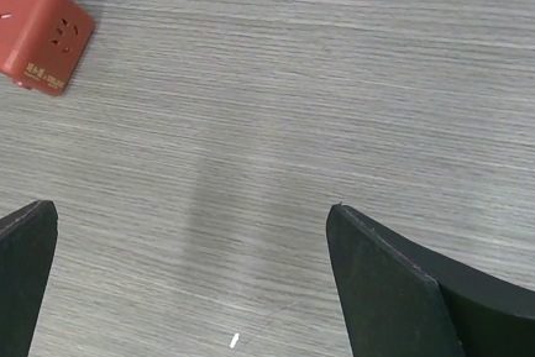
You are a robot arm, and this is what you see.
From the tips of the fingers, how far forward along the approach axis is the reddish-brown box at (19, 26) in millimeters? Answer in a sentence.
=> The reddish-brown box lies ahead of the gripper tips, along the gripper axis, by 142 mm.
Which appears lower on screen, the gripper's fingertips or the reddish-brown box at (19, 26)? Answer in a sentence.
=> In the camera image, the gripper's fingertips appear lower than the reddish-brown box at (19, 26).
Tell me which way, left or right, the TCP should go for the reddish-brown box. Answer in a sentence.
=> In the photo, the reddish-brown box is found to the left of the gripper.
